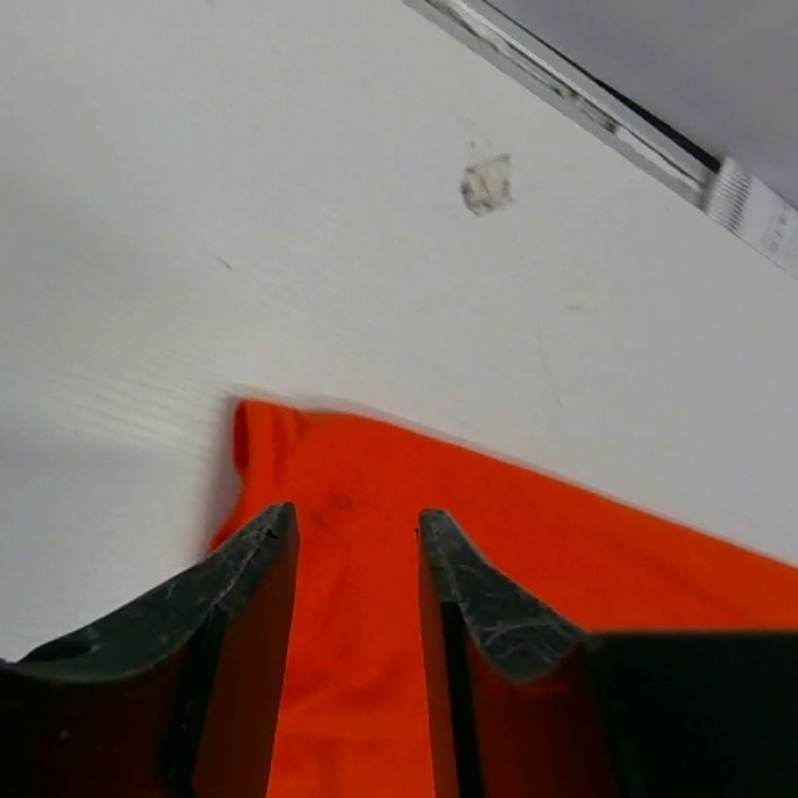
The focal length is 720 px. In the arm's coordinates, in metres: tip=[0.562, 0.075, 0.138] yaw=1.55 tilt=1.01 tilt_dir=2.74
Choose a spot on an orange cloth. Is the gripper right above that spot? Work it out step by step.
Orange cloth: pixel (351, 782)
Where the gripper would land: (200, 496)
Gap right in the picture ≈ 0.060 m
Gap up in the picture ≈ -0.115 m
Picture right, in the arm's axes = (cos(yaw), sin(yaw)) = (cos(1.55), sin(1.55)) = (0.021, 1.000)
Picture up, in the arm's axes = (-sin(yaw), cos(yaw)) = (-1.000, 0.021)
Move = gap right * picture right + gap up * picture up = 0.060 * (0.021, 1.000) + (-0.115) * (-1.000, 0.021) = (0.116, 0.058) m
Target = tip + move = (0.562, 0.075) + (0.116, 0.058) = (0.678, 0.133) m
Length of the move = sqrt(0.116^2 + 0.058^2) = 0.130 m
Lined up (within 0.02 m)? 0.130 >= 0.02, so no
